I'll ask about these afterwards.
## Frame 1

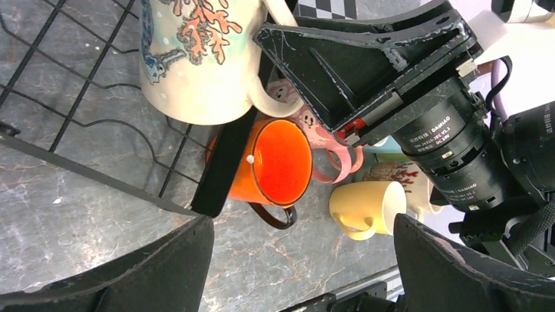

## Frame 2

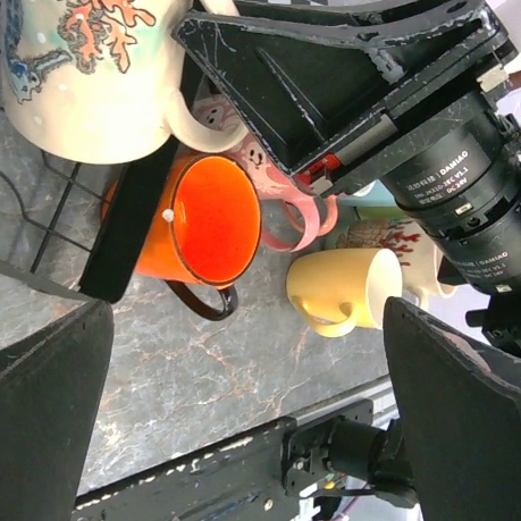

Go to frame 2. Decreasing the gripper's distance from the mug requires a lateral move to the right.
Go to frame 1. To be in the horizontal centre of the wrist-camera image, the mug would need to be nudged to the left.
